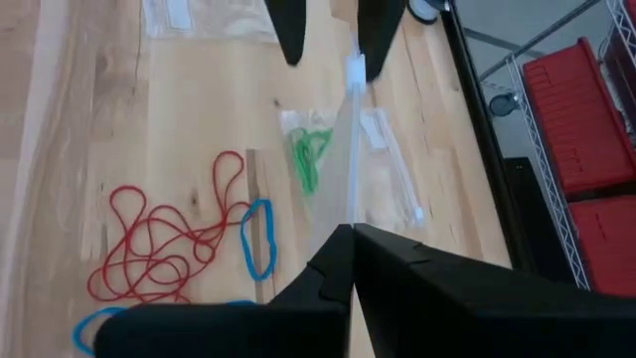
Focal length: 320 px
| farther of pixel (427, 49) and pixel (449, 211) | Pixel (427, 49) |
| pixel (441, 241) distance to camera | 40.3 cm |
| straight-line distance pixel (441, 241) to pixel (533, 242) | 45.1 cm |
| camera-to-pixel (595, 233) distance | 105.9 cm |
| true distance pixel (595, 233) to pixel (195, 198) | 129.2 cm |
